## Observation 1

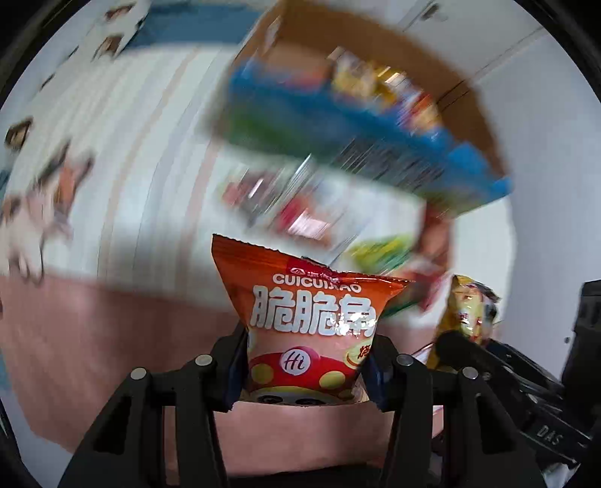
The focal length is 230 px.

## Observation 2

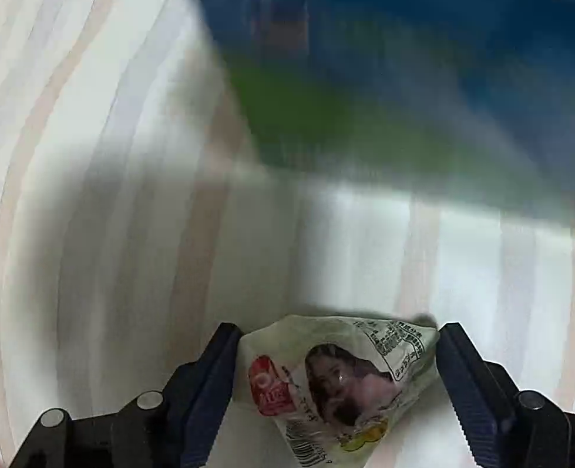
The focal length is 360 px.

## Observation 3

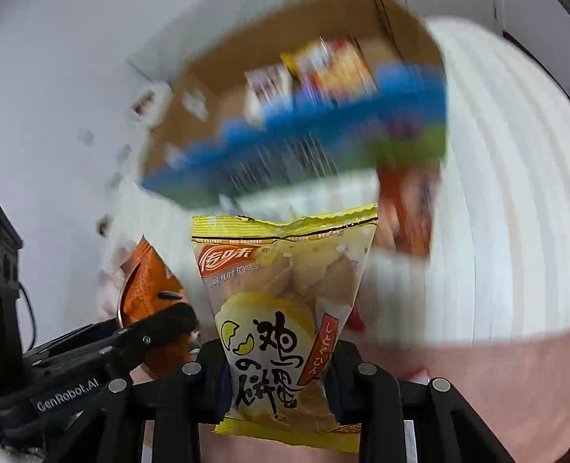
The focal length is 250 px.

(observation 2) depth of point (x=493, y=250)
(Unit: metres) It's 0.13 meters away.
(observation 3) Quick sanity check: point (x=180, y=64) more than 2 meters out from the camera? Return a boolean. False
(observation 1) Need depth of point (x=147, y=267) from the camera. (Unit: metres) It's 0.17 meters away.
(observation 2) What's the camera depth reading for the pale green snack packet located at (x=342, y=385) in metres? Estimated at 0.09 meters.
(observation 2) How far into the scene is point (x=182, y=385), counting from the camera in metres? I'd estimate 0.08 meters.
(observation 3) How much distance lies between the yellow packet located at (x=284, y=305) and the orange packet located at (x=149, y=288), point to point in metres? Close to 0.14 meters.
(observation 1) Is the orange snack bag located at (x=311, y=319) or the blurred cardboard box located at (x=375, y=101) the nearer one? The orange snack bag is the nearer one.
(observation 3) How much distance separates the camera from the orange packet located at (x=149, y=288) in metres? That's 0.17 meters.
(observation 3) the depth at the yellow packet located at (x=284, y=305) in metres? 0.08 meters, roughly.
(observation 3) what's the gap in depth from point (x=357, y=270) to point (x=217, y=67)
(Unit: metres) Estimated 0.26 meters.
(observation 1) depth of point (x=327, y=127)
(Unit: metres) Depth: 0.15 meters.
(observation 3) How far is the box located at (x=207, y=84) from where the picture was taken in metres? 0.37 meters.
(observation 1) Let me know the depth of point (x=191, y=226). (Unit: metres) 0.19 meters.
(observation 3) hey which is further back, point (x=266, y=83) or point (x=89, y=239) Probably point (x=89, y=239).
